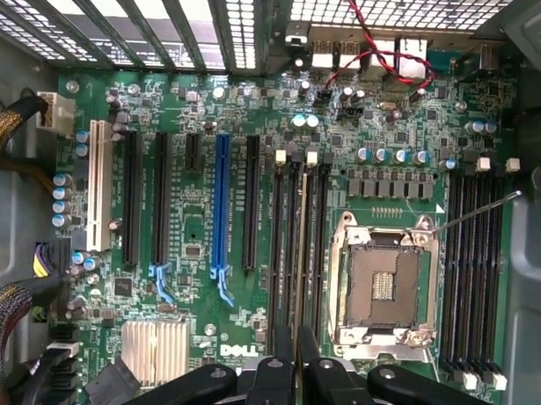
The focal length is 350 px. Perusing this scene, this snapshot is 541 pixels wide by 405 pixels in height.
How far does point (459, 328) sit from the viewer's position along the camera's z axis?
24.5cm

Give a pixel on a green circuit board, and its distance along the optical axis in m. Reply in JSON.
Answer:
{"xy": [190, 97], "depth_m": 0.240}

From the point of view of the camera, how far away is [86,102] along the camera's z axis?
0.238 metres

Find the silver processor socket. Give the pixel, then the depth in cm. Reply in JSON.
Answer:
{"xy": [383, 282], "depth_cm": 24.6}

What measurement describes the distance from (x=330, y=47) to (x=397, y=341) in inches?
8.16

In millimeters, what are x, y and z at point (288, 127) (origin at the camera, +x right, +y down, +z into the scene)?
(13, -52, 244)

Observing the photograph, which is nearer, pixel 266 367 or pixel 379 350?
pixel 266 367

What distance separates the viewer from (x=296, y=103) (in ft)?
0.801

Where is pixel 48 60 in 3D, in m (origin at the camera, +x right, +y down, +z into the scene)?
(-0.146, -0.094, 0.225)

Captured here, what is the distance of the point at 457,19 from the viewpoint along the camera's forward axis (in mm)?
197

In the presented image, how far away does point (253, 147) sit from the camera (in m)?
0.236

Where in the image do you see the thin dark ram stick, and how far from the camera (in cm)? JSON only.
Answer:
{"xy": [299, 255], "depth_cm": 24.0}

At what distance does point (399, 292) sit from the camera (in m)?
0.246

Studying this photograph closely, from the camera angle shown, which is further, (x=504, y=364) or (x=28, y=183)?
(x=504, y=364)

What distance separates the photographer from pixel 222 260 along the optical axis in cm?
23.3

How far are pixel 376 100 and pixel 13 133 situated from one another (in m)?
0.221

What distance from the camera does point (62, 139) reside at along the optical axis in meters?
0.237

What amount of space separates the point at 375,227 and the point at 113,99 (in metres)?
0.198

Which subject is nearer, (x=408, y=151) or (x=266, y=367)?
(x=266, y=367)

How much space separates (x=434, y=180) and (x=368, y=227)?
0.058 meters
